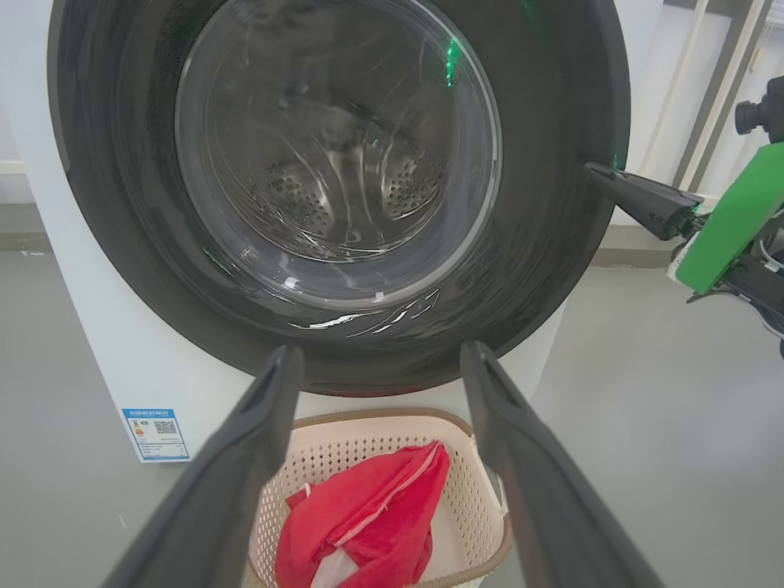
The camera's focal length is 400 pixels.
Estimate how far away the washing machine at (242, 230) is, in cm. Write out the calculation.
True size: about 55.9 cm
Edges: (47, 230), (603, 230)
Apparent size = 603 - 47 = 556 px
Distance = focal length * true size / apparent size = 400 * 55.9 / 556 = 40.2 cm
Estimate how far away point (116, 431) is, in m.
0.682
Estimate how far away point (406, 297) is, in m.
0.479
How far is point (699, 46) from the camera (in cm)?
131.1
